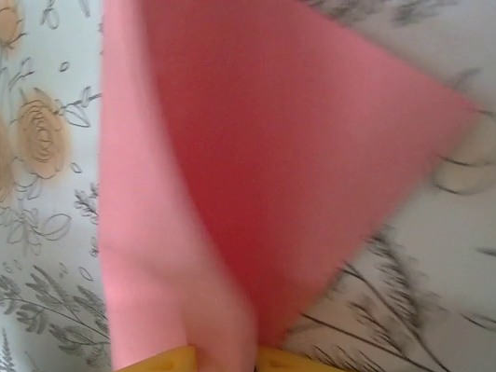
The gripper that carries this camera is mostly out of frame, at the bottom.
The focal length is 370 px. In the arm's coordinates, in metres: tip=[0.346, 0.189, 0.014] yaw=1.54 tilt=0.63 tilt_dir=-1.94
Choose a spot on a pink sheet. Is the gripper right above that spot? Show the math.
Pink sheet: at (266, 135)
Going straight down, the gripper lands at: (223, 361)
Gap right in the image ≈ 0.011 m
Gap up in the image ≈ 0.056 m
Image right, in the arm's axes = (cos(yaw), sin(yaw)) = (cos(1.54), sin(1.54)) = (0.031, 1.000)
Image up, in the arm's axes = (-sin(yaw), cos(yaw)) = (-1.000, 0.031)
Move = gap right · image right + gap up · image up = 0.011 · (0.031, 1.000) + 0.056 · (-1.000, 0.031) = (-0.056, 0.013) m
New position = tip + move = (0.346, 0.189) + (-0.056, 0.013) = (0.290, 0.202) m
Distance to move = √((-0.056)² + 0.013²) = 0.057 m
Lined up (within 0.02 m)? 0.057 ≥ 0.02, so no
